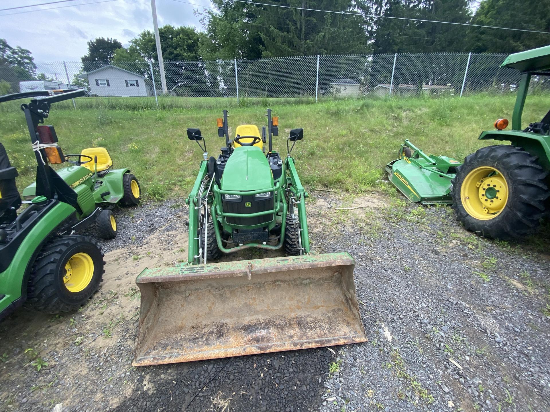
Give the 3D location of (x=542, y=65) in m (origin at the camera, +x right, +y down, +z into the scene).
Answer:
(3.19, -1.67, 3.24)

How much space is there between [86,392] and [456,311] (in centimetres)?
296

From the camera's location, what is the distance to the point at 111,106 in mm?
9586

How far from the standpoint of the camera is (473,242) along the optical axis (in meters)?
3.48

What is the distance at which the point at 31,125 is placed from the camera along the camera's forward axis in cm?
246

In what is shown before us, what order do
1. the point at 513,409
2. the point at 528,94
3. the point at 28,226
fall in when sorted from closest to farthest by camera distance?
the point at 513,409, the point at 28,226, the point at 528,94

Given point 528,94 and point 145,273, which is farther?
point 528,94

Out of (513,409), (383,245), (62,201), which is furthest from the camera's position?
(383,245)

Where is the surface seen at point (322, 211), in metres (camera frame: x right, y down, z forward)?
(0.78, 0.10, 4.47)

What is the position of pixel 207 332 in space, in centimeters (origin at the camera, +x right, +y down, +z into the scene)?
(-51, 96, 206)

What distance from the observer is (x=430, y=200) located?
15.1 feet

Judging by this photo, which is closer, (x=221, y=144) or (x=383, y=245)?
(x=383, y=245)

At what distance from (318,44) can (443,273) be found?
59.8 ft

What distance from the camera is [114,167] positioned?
20.2 feet

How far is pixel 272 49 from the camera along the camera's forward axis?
57.9 ft

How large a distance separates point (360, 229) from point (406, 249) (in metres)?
0.69

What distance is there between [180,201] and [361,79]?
900 cm

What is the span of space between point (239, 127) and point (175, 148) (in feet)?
12.9

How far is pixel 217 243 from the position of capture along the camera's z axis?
2.89 m

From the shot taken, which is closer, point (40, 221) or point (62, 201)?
point (40, 221)

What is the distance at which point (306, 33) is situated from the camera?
58.6 ft

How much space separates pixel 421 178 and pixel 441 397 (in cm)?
389

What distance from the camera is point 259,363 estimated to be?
1981 mm
